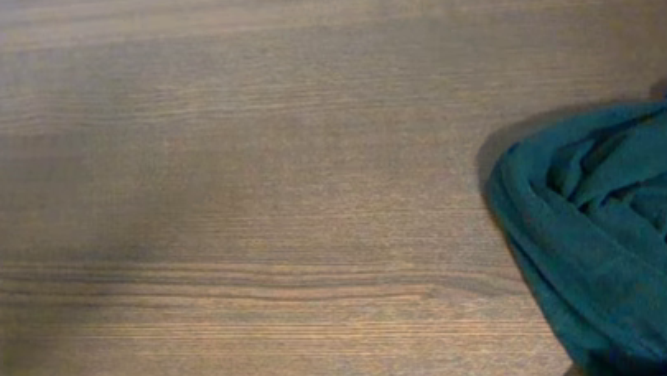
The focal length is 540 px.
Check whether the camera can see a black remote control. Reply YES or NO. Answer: NO
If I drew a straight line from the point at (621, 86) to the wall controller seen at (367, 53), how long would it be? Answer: I can't see the wall controller here.
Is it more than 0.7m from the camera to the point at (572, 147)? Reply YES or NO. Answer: NO
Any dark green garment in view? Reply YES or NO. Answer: YES
